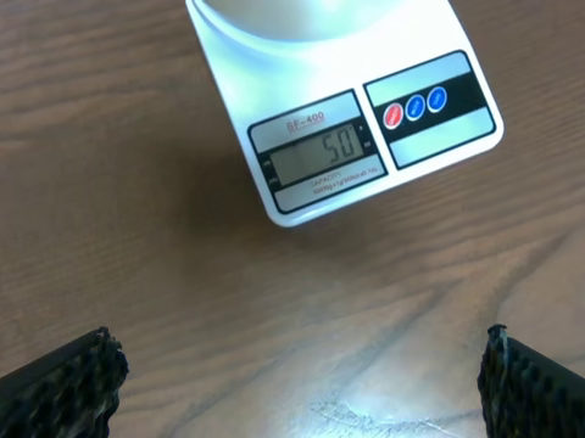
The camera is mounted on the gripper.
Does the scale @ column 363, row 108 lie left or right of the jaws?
right

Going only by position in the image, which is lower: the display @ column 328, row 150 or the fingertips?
the fingertips

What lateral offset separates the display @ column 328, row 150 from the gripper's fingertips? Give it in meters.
right by 0.015 meters

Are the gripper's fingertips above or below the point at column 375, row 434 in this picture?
above

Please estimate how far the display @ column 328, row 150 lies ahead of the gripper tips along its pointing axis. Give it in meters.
0.151 meters

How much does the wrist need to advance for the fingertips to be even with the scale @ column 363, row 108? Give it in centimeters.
16.6 centimeters

